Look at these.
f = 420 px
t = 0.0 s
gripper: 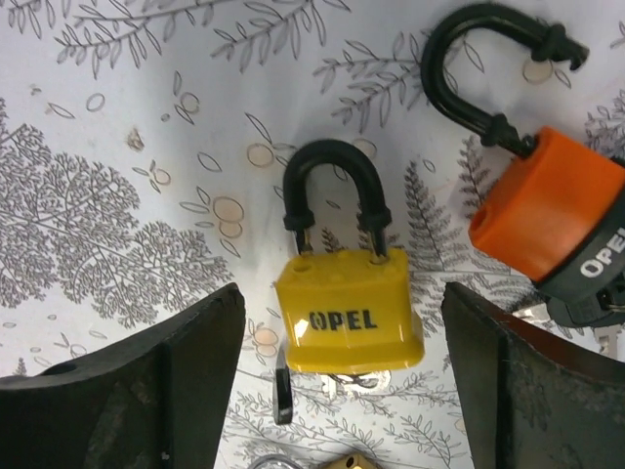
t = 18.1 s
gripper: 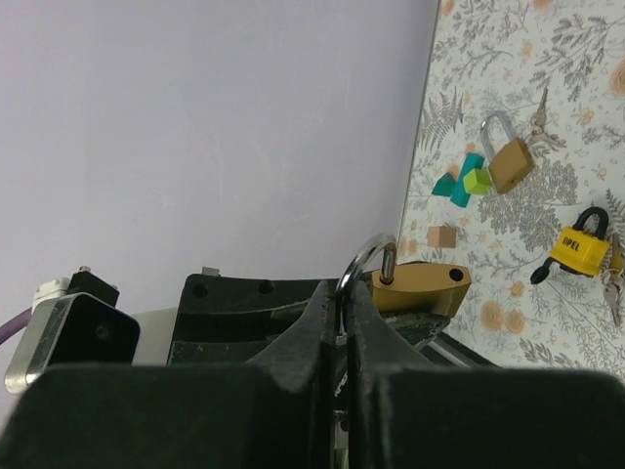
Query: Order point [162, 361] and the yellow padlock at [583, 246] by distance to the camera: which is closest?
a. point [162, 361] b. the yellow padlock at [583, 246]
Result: a.
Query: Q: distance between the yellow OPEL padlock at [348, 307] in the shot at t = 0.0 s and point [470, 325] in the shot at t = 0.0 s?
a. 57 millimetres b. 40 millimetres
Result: b.
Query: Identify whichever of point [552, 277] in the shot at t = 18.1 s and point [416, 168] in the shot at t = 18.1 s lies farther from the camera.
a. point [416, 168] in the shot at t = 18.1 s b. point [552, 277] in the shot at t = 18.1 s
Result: a.
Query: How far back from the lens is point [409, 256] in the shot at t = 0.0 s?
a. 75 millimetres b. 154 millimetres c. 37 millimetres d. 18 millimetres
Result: b.
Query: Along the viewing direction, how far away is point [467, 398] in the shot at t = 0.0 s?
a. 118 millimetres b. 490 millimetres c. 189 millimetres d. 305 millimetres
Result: a.
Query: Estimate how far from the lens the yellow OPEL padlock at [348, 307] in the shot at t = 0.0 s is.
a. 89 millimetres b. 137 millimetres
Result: b.
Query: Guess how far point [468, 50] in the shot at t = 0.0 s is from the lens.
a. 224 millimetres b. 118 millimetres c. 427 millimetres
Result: b.
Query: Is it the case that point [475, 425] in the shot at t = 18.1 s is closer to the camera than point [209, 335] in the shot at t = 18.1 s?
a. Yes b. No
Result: a.
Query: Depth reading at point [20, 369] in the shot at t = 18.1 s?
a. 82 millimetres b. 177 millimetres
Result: b.
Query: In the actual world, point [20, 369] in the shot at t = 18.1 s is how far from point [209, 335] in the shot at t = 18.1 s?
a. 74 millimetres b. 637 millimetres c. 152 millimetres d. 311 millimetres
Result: a.
